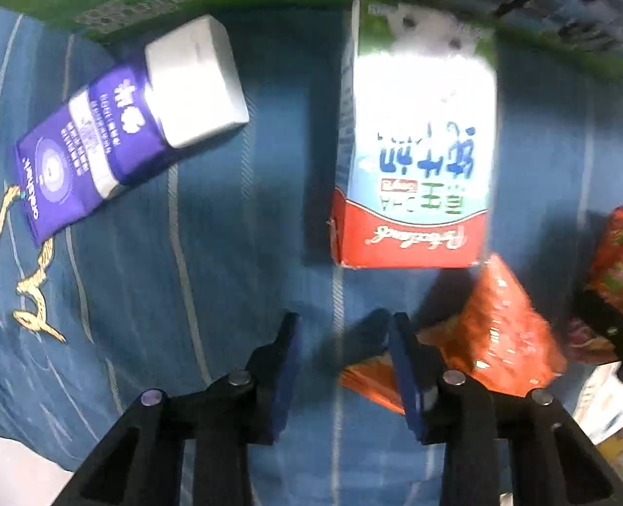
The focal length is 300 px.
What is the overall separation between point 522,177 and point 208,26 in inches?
5.21

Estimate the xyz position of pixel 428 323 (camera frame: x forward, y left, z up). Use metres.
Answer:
(0.125, -0.052, -0.032)

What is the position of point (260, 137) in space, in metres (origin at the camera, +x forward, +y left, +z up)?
(0.101, 0.019, 0.041)

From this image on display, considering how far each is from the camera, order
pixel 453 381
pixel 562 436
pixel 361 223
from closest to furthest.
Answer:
pixel 562 436
pixel 453 381
pixel 361 223

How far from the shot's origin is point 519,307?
4.02 inches

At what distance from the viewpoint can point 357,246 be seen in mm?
92

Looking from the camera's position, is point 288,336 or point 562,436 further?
point 288,336

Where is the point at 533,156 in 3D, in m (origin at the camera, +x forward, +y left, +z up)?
(0.097, -0.093, 0.040)

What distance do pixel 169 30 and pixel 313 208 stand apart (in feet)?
0.309

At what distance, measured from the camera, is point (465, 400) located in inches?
2.37

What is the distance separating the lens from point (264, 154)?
0.338 feet

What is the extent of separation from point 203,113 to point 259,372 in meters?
0.078

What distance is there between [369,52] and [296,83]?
31 mm

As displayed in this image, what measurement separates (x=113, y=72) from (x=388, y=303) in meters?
0.142

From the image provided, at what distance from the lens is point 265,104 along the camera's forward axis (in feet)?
0.318

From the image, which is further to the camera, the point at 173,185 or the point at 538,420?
the point at 173,185

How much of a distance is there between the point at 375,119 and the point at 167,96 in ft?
0.216

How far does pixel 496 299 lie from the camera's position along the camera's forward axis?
0.101m

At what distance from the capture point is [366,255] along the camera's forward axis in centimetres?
9.3

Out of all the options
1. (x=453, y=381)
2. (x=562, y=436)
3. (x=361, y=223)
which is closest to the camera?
(x=562, y=436)

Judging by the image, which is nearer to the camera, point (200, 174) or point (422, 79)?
point (422, 79)

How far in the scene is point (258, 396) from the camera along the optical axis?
0.233 feet

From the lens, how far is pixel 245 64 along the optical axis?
0.092 m
